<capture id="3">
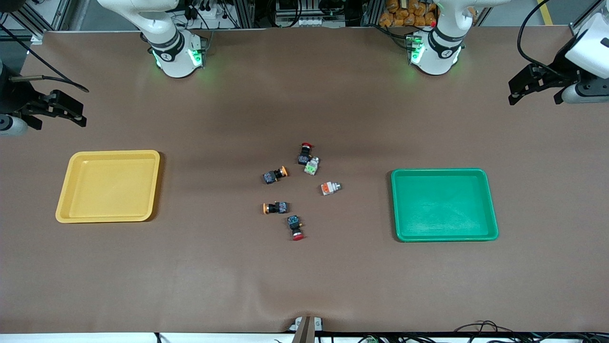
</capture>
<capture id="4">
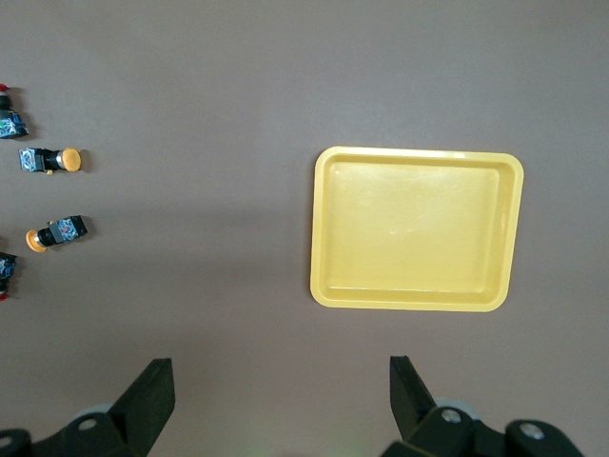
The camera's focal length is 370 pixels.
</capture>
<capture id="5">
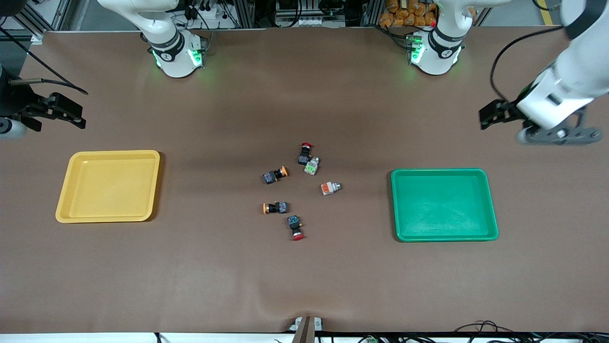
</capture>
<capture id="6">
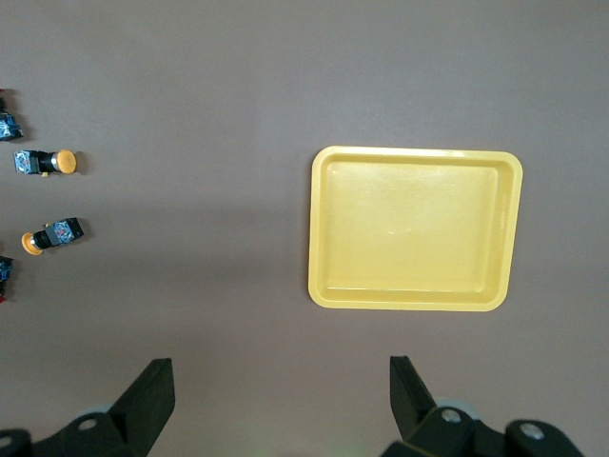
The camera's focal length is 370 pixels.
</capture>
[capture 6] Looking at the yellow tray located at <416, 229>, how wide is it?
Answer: 33.6 cm wide.
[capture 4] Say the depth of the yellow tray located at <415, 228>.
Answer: Estimated at 62.5 cm.
